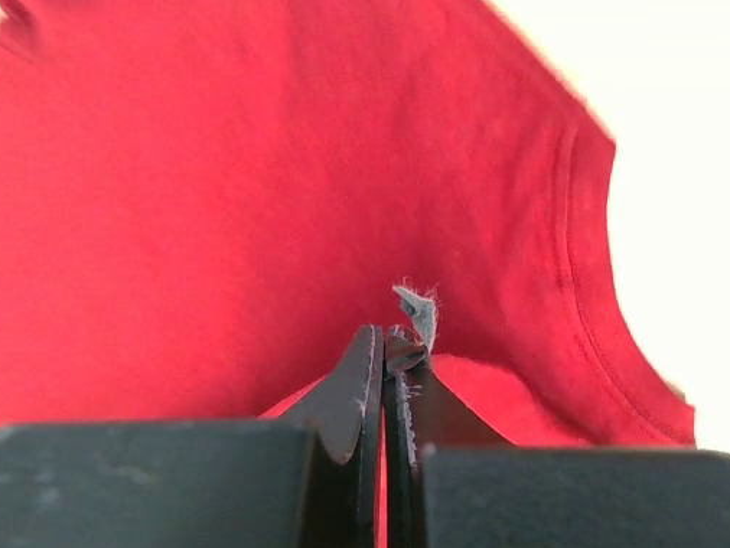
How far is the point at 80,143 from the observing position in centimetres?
33.6

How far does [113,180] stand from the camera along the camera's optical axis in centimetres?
33.5

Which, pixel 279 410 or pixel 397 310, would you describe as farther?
pixel 279 410

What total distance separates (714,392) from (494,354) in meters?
0.11

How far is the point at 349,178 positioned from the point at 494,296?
95mm

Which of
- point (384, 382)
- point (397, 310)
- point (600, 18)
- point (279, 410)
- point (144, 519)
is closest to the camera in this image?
point (144, 519)

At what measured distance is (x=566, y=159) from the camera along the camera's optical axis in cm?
25.2

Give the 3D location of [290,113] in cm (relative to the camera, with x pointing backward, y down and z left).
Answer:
(-29.3, -8.3, 3.8)

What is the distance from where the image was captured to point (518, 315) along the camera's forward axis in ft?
0.92

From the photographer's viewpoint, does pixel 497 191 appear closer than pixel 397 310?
Yes

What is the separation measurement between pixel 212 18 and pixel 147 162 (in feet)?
0.29

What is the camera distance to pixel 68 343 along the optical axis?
37.6 centimetres

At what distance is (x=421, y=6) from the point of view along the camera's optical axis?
0.856 ft

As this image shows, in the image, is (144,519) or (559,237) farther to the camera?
(559,237)

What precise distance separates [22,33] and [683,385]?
402 mm

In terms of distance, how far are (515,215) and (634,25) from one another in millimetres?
96

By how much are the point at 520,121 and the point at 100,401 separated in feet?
1.03

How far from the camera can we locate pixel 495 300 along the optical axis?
0.28 m

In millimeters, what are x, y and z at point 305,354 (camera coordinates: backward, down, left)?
(-323, 45, 34)

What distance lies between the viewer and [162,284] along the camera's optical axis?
0.34 m

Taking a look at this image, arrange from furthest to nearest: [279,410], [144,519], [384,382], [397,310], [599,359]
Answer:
[279,410], [397,310], [599,359], [384,382], [144,519]

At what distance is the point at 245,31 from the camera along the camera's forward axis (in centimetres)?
29.0

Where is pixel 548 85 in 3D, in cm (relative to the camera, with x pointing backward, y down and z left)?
(-24.8, -8.4, -8.2)
